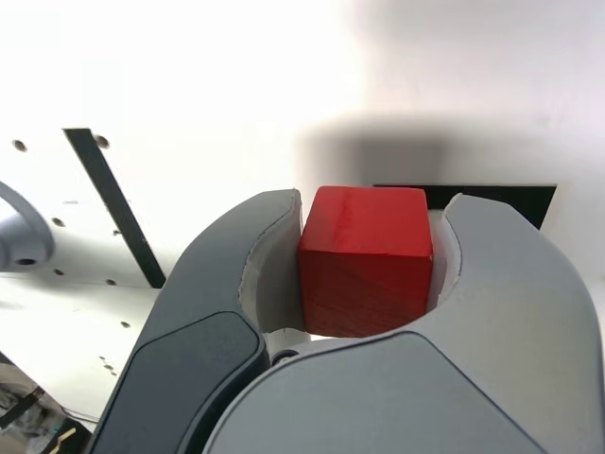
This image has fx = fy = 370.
* **distance from camera to the spot at (527, 56):** 0.160 m.
* **farthest of the spot at (64, 179) and the spot at (196, 26):** The spot at (64, 179).
* **sensor-to-spot at (179, 204) distance:** 0.254 m.
